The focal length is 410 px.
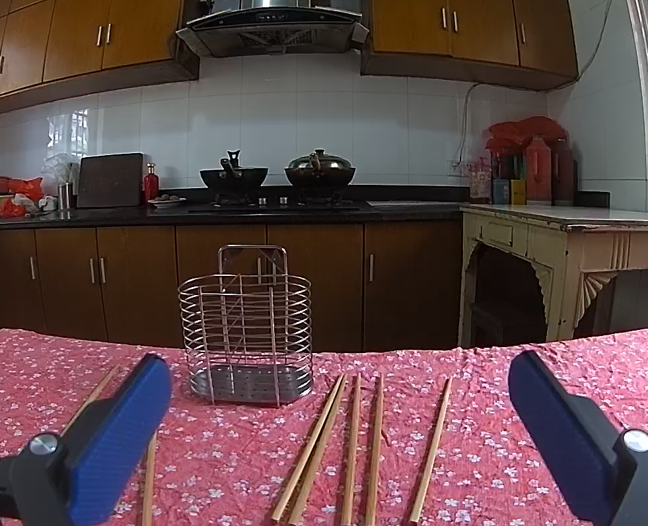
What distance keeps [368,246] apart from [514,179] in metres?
0.917

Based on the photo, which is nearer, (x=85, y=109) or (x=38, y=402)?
(x=38, y=402)

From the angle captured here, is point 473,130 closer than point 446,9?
No

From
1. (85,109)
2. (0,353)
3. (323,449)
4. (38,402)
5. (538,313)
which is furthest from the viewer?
(85,109)

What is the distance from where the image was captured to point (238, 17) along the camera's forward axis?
150.4 cm

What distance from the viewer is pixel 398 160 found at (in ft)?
6.768

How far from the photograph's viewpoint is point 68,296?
1.581 metres

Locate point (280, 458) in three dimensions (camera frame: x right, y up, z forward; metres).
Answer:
(-0.040, -0.176, 0.335)

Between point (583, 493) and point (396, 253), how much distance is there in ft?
5.023

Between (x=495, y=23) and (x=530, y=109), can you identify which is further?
(x=530, y=109)

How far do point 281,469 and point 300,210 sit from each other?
1.312m

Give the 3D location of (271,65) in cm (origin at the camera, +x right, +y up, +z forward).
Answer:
(-28.6, 104.5, 196.3)

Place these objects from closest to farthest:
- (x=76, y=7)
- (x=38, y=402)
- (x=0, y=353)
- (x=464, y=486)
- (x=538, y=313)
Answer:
(x=464, y=486) < (x=38, y=402) < (x=0, y=353) < (x=538, y=313) < (x=76, y=7)

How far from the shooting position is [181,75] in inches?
72.87

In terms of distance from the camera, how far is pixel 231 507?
0.267m

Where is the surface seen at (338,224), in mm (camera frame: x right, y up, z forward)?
(55, 149, 1549)

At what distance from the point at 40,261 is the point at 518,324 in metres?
1.964

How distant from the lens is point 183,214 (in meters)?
1.590

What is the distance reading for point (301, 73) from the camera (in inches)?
77.72

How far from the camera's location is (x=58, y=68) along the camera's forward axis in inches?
62.22

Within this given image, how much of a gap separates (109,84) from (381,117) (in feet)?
4.931

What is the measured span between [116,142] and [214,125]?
599 mm

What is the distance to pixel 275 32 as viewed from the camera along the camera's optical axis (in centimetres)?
164.0
